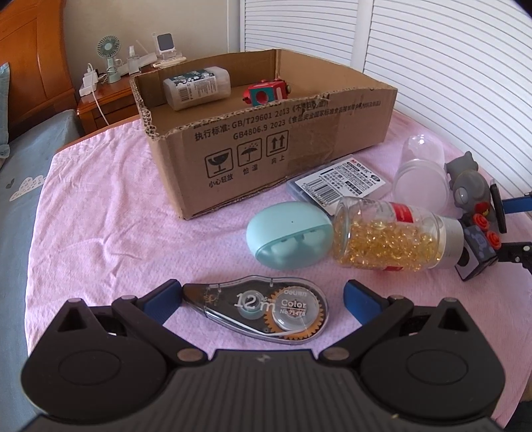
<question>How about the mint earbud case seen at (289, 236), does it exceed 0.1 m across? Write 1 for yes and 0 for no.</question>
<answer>0</answer>
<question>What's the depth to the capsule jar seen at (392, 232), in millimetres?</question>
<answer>132 mm</answer>
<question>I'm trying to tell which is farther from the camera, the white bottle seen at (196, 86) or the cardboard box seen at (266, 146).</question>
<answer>the white bottle</answer>
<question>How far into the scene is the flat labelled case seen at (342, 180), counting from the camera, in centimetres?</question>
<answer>20.7 cm</answer>
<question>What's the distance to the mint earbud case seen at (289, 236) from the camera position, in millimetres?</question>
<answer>154 mm</answer>
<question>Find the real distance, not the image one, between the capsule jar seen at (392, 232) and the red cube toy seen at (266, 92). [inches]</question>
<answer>8.6 in</answer>
